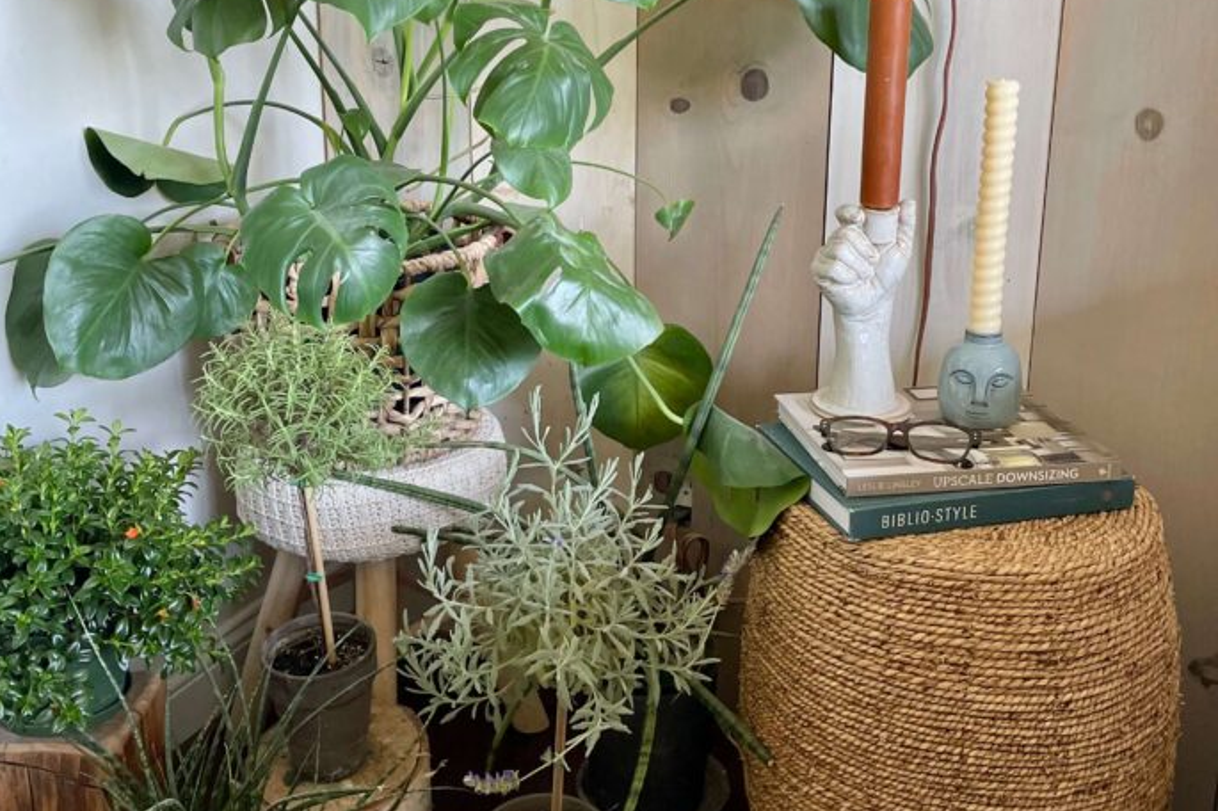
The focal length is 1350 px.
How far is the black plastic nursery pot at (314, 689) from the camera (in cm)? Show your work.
Endpoints: (314, 615), (319, 783)
Actual size ≈ 17.4 cm
Apparent size = √((319 - 314)² + (783 - 615)²) = 168 px
Depth = focal length · actual size / apparent size = 1350 · 17.4 / 168 = 139.8 cm
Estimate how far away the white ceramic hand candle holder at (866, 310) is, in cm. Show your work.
Endpoints: (862, 209), (854, 418)
Actual size ≈ 21.5 cm
Apparent size = √((862 - 854)² + (418 - 209)²) = 209 px
Depth = focal length · actual size / apparent size = 1350 · 21.5 / 209 = 138.9 cm
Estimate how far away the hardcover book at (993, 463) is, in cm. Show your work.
Endpoints: (777, 397), (1129, 476)
Actual size ≈ 34.3 cm
Apparent size = √((1129 - 777)² + (476 - 397)²) = 361 px
Depth = focal length · actual size / apparent size = 1350 · 34.3 / 361 = 128.3 cm
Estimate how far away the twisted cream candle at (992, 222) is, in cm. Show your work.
Endpoints: (1003, 79), (984, 335)
Actual size ≈ 25.5 cm
Apparent size = √((1003 - 984)² + (335 - 79)²) = 257 px
Depth = focal length · actual size / apparent size = 1350 · 25.5 / 257 = 133.9 cm
